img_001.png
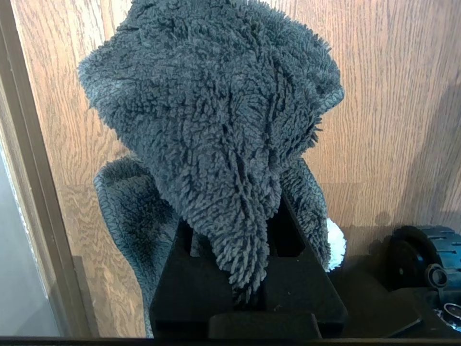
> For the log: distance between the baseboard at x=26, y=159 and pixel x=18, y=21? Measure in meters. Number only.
0.183
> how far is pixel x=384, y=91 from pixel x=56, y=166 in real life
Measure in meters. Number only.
0.511
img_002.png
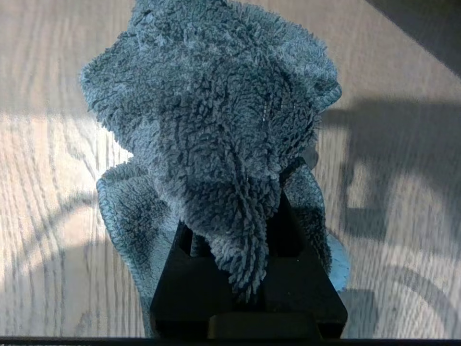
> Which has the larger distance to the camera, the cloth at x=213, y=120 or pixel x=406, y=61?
pixel x=406, y=61
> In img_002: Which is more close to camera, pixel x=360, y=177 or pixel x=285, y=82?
pixel x=285, y=82
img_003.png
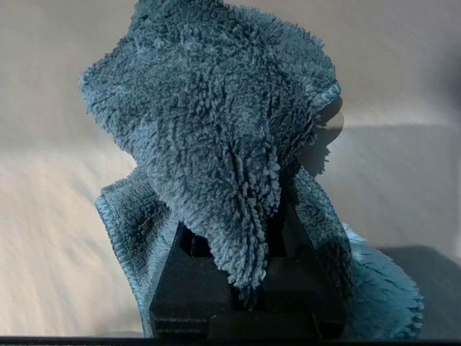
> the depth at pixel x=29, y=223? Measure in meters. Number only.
0.153
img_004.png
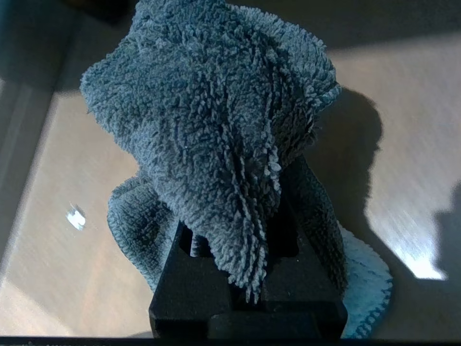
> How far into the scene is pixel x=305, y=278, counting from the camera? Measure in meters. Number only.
0.078
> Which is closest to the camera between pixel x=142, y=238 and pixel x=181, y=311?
pixel x=181, y=311
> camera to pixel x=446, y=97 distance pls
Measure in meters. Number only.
0.170
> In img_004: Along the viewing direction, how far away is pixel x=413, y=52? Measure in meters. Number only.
0.181
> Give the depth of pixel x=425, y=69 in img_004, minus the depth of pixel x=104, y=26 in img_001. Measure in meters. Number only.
-0.230
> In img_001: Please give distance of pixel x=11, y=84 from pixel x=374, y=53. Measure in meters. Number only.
0.490
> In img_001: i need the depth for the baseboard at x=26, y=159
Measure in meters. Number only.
0.418
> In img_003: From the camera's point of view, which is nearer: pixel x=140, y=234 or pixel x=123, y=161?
pixel x=140, y=234
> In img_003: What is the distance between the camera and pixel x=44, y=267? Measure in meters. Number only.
0.152
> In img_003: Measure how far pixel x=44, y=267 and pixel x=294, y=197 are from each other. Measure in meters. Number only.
0.130
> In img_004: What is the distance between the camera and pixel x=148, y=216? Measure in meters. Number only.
0.119
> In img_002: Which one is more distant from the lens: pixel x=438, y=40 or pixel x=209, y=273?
pixel x=438, y=40
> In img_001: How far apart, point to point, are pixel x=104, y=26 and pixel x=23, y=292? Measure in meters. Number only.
0.400
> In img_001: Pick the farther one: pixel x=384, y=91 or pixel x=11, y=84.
pixel x=384, y=91
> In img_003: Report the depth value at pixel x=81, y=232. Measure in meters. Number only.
0.151
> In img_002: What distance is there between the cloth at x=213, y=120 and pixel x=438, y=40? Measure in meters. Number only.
0.183
